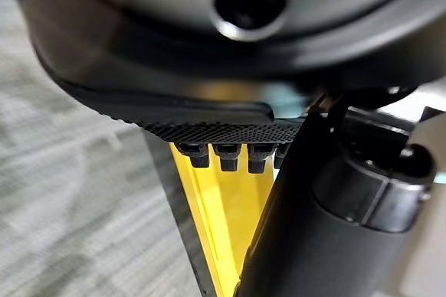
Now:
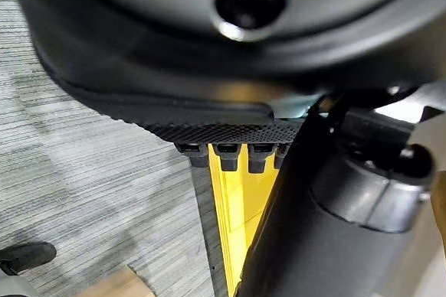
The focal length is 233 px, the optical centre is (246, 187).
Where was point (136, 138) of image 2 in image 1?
[105, 181]
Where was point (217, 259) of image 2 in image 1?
[207, 282]
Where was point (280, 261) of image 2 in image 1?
on the gripper
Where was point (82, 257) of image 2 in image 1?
out of view
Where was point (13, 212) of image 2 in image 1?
out of view
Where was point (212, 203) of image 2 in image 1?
[194, 228]
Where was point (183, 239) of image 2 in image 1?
[170, 272]
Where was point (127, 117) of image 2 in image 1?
on the gripper
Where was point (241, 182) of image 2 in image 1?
[223, 209]
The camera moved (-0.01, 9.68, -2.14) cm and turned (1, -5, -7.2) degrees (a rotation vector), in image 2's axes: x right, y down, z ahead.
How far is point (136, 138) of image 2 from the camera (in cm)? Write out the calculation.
Match in image 1: (105, 181)
Lens distortion: small
Corrected for the turn = (105, 181) rotated by (-1, 5, 7.2) degrees = (133, 170)
Disparity in y = 170 - 138 = 32 px
Pixels from centre = 170 - 187 = -17 px
Depth = (focal length * move down - pixels from centre * move ahead) / disparity = (233 * 9.68 - (-17) * (-2.14)) / 32 = (2255.44 - 36.38) / 32 = 2219.06 / 32 = 69.3 cm
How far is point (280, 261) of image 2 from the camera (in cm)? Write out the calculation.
Match in image 1: it moves with the camera, so can't triangulate
Depth ~ 6.1 cm
